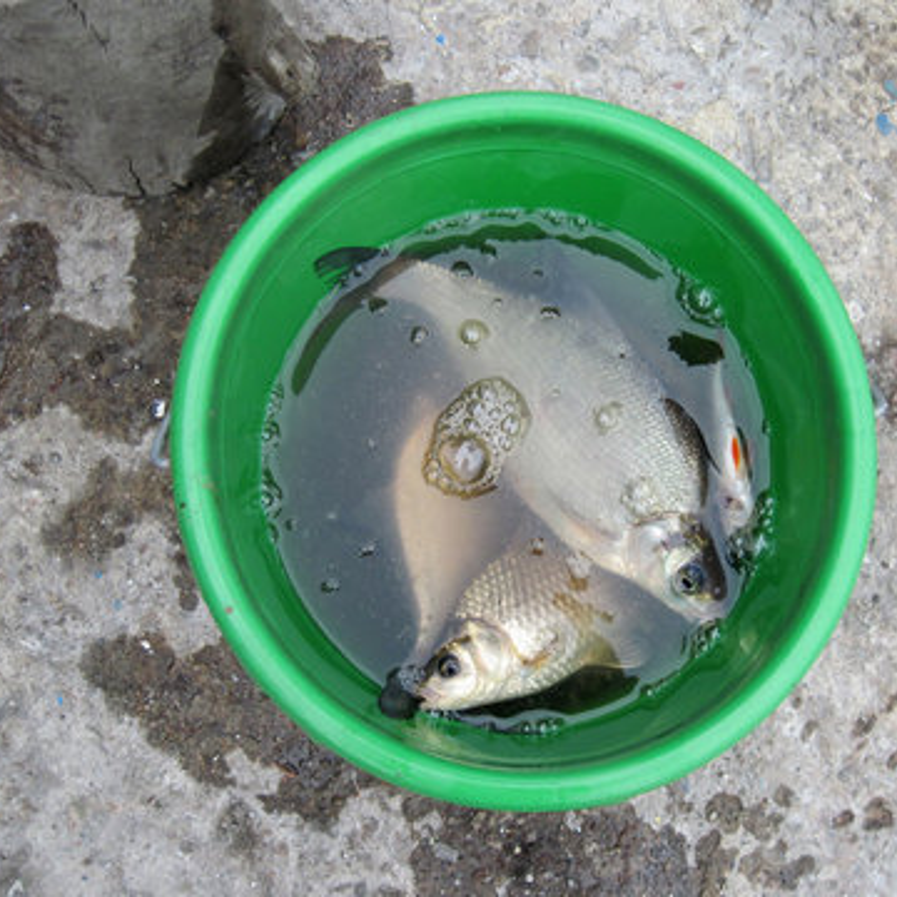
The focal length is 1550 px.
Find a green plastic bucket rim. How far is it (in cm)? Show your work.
Pixel: (347, 721)
Edges: (397, 113), (631, 796)
Span in pixels = √((631 − 397)² + (796 − 113)²) = 722 px
True span ≈ 28.6 cm
Distance = focal length × true span ÷ span in pixels = 1550 × 28.6 ÷ 722 = 61.4 cm
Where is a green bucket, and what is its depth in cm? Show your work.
Pixel: (626, 203)
Edges: (332, 148), (746, 731)
Span in pixels = √((746 − 332)² + (731 − 148)²) = 715 px
True span ≈ 29.4 cm
Distance = focal length × true span ÷ span in pixels = 1550 × 29.4 ÷ 715 = 63.7 cm
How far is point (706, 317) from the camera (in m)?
0.719
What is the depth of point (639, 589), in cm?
71.7
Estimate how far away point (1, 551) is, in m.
0.787
